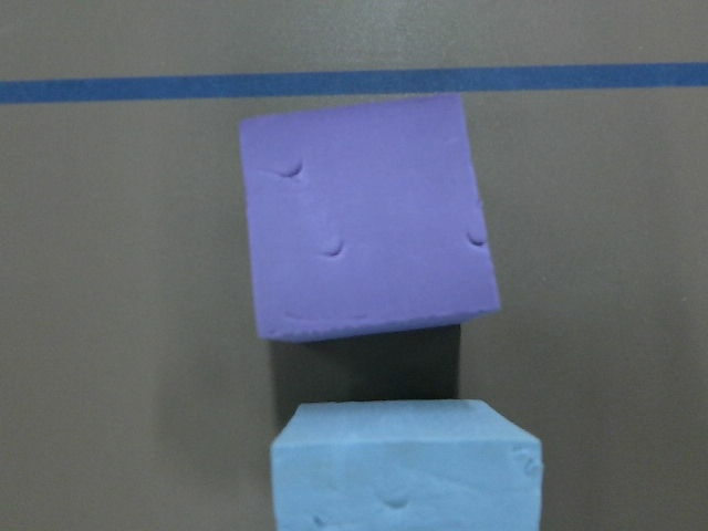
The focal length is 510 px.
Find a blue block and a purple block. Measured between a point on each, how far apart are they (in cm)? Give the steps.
Blue block: at (422, 465), depth ≈ 12.3 cm
Purple block: at (367, 232), depth ≈ 13.0 cm
Gap across the image ≈ 5.8 cm
Depth gap = 13.0 - 12.3 = 0.7 cm
Distance = sqrt(gap across the image^2 + depth gap^2) = sqrt(5.8^2 + 0.7^2) = 5.8 cm
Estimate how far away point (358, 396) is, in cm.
18.1
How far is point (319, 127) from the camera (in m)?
0.14
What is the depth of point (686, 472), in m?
0.17
